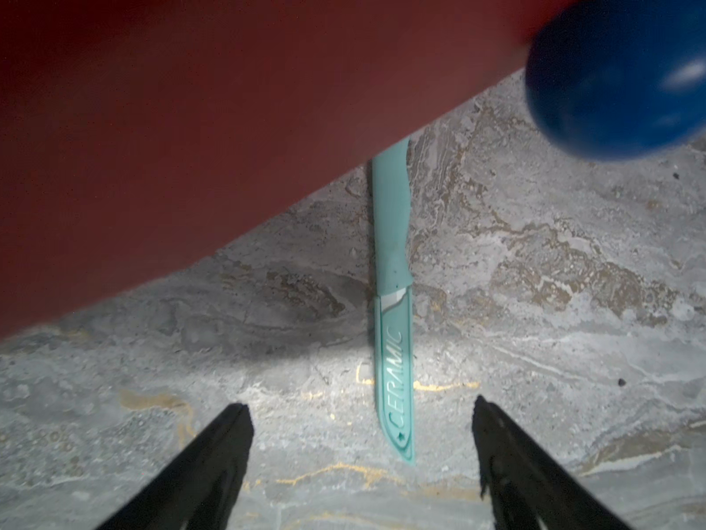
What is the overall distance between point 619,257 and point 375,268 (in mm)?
145

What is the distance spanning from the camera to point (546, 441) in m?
0.17

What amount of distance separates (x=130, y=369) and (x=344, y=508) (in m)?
0.12

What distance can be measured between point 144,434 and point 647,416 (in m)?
0.28

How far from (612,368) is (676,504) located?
0.314 feet

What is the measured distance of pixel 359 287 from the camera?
0.499 ft

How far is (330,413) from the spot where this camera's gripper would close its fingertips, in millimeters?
65

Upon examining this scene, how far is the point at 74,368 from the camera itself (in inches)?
5.58

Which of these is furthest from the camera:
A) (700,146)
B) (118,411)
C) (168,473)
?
(700,146)

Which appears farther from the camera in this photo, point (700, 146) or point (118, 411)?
point (700, 146)

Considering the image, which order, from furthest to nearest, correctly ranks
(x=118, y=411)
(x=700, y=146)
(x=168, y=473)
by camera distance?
(x=700, y=146) → (x=118, y=411) → (x=168, y=473)

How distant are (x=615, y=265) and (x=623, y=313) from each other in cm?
2.7

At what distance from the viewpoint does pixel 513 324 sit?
0.534ft

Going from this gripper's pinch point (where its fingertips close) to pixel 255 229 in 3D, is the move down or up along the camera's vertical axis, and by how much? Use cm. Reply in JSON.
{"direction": "up", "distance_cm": 6.2}

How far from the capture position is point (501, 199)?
157mm

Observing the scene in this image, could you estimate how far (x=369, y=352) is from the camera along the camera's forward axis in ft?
0.51

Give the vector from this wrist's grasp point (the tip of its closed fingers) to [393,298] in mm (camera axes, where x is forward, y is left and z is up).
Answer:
(51, -17, 31)

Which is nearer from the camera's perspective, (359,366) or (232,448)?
(232,448)

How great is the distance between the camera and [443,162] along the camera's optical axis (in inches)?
5.97

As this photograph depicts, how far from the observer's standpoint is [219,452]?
8.0 cm

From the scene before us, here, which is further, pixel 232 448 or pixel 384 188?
pixel 384 188

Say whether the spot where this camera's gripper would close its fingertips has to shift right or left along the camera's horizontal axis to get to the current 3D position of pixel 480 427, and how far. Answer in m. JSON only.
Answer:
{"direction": "right", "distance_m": 0.035}

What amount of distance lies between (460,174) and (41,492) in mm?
244

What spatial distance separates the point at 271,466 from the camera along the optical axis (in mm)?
155

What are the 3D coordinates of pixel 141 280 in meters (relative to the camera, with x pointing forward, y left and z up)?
(0.137, 0.094, -0.006)

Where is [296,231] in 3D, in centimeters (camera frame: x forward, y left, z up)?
(14.7, 2.7, 1.6)

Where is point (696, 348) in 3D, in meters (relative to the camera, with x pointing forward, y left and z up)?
(0.177, -0.212, -0.048)
